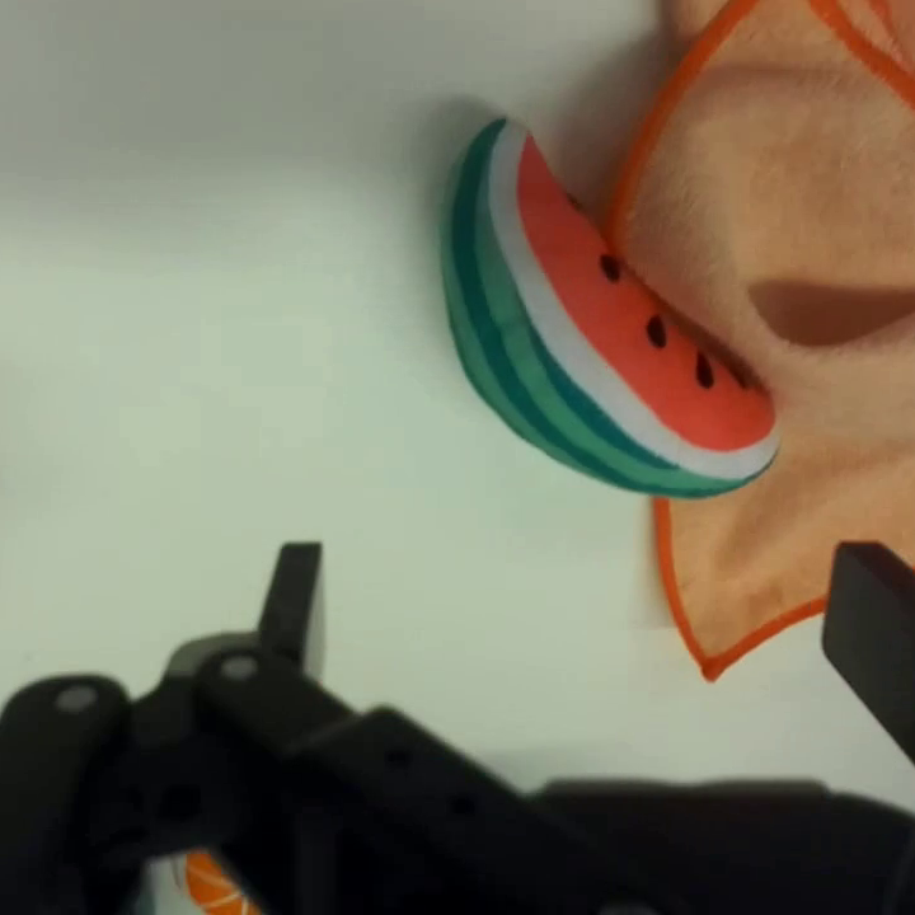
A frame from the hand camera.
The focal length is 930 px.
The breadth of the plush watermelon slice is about 52mm.
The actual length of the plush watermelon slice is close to 106mm.
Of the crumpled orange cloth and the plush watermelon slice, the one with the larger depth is the crumpled orange cloth.
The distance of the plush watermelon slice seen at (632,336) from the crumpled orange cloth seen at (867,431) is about 99mm.
